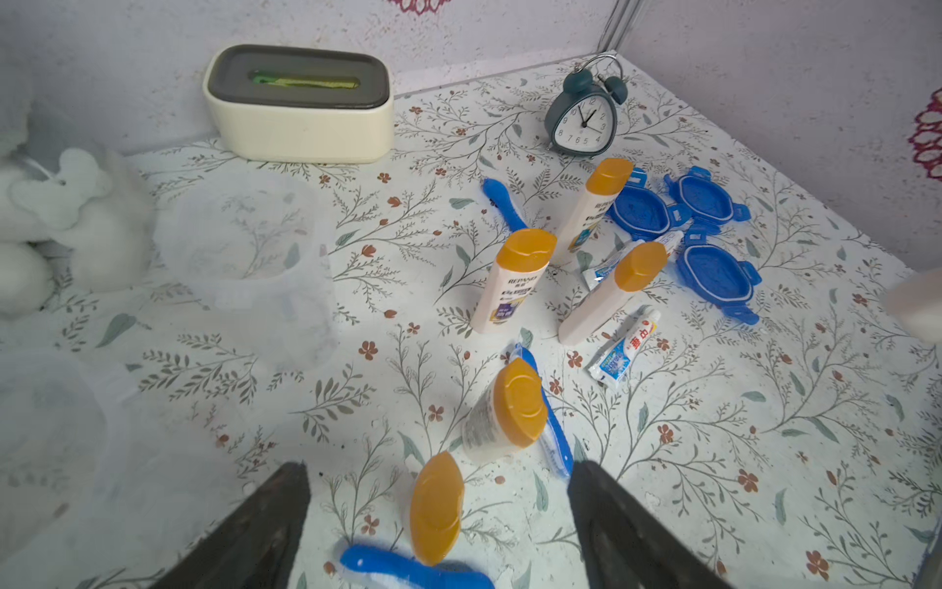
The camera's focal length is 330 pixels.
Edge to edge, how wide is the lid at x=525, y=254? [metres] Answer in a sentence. In reality, the lid at x=525, y=254 is 0.034 meters wide.
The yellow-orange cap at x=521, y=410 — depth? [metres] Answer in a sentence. From where the picture was taken, the yellow-orange cap at x=521, y=410 is about 0.170 meters away.
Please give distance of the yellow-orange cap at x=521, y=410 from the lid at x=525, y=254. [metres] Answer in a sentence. The Euclidean distance from the yellow-orange cap at x=521, y=410 to the lid at x=525, y=254 measures 0.100 meters.
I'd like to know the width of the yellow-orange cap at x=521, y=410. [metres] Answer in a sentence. The width across the yellow-orange cap at x=521, y=410 works out to 0.025 meters.
